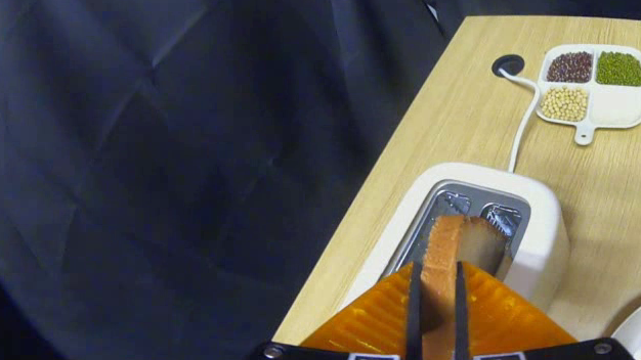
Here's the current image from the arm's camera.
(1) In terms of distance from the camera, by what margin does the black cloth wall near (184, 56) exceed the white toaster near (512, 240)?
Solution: around 464 mm
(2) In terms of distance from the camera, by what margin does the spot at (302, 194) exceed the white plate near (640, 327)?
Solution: around 734 mm
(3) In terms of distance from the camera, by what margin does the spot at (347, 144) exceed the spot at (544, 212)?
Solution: around 754 mm
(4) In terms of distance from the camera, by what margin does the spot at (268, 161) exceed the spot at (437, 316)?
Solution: around 714 mm
